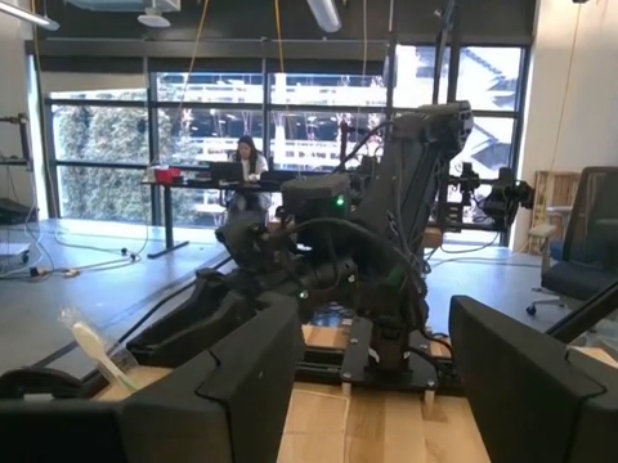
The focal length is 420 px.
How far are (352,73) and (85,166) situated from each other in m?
3.142

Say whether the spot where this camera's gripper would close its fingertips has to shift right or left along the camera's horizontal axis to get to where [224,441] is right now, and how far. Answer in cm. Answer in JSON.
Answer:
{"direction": "left", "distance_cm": 3.0}

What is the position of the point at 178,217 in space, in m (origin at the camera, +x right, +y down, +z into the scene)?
(-1.406, -0.147, 4.642)

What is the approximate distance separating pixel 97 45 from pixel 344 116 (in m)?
2.810

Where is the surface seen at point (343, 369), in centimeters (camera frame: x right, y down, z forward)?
(4.7, 18.6, 55.8)

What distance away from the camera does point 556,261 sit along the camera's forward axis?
241.0 cm

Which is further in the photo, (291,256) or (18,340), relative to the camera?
(18,340)

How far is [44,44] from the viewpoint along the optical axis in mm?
4773

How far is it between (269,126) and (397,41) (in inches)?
60.50

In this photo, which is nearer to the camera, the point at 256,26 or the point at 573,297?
the point at 573,297

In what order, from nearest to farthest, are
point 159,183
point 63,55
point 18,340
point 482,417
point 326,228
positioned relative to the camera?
point 482,417 → point 326,228 → point 18,340 → point 159,183 → point 63,55

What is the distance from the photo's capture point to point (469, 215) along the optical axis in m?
2.105

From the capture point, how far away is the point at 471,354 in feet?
0.292

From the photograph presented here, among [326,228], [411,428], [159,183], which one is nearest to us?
[326,228]

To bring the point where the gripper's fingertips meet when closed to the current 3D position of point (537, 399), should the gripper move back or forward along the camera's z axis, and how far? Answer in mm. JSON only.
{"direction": "back", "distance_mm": 43}

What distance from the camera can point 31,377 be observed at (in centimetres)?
49.9

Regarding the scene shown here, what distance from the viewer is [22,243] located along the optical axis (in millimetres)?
4038

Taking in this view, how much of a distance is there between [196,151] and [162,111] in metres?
0.570

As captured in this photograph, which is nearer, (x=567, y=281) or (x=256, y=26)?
(x=567, y=281)

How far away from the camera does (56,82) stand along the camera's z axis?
480.6cm

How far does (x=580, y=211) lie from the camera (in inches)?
91.87

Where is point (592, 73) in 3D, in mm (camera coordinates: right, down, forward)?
(2513, -1399, 3490)

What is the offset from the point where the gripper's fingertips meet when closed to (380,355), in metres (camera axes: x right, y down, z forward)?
(0.078, 0.147, 0.445)

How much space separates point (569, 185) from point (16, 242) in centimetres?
513.6

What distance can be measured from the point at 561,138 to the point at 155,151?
4120mm

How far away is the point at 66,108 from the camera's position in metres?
4.833

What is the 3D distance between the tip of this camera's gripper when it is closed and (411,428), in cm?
42.8
